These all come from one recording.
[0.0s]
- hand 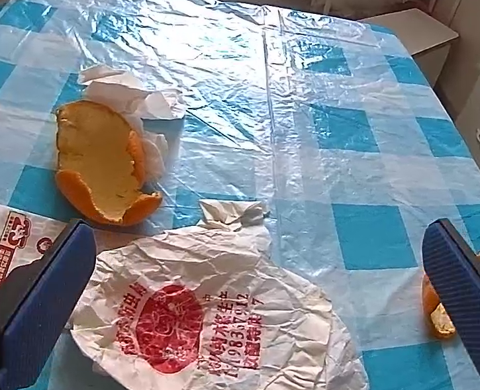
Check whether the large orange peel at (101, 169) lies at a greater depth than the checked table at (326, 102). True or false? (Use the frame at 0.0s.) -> False
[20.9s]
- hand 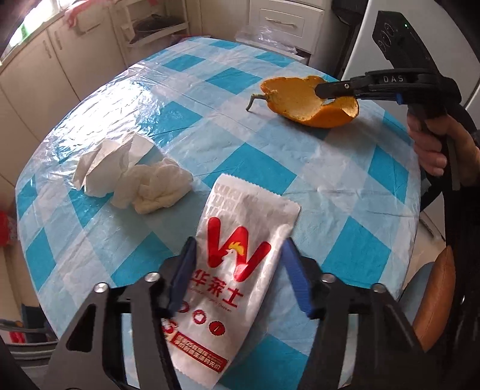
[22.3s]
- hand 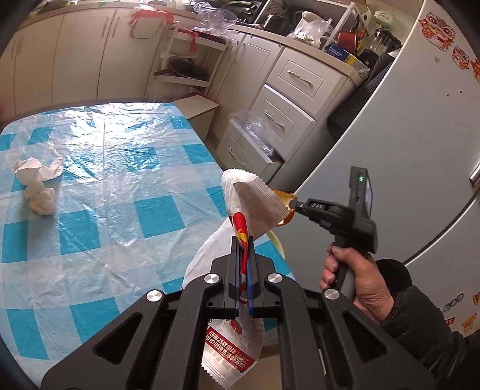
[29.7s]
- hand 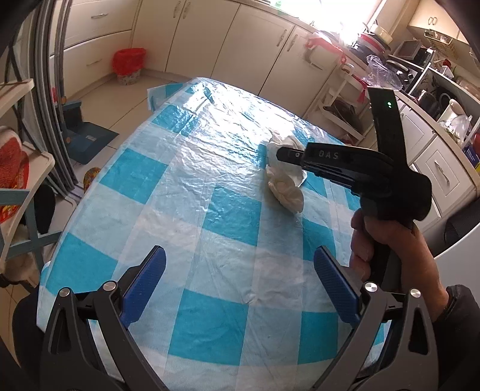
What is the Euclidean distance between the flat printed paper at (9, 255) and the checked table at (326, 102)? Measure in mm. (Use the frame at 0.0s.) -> 291 mm
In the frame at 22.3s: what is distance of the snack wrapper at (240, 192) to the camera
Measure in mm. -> 129 mm
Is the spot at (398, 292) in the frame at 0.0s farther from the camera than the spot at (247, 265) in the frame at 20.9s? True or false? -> True
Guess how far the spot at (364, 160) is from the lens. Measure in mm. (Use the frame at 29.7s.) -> 95 mm
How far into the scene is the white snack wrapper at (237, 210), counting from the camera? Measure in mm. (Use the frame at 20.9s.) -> 129 mm
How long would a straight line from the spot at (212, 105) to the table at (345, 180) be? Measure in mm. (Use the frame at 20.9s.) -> 165 mm
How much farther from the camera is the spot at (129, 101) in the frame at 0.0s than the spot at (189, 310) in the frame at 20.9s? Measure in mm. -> 162 mm
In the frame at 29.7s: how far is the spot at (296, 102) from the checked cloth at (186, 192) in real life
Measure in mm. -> 1255 mm
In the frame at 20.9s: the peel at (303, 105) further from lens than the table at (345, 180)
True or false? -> True
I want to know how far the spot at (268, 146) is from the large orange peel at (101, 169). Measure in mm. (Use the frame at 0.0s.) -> 128 mm
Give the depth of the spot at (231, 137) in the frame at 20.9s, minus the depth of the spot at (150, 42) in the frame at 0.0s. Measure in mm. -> -203 mm
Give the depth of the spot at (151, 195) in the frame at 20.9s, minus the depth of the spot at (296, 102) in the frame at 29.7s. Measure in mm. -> -1004 mm
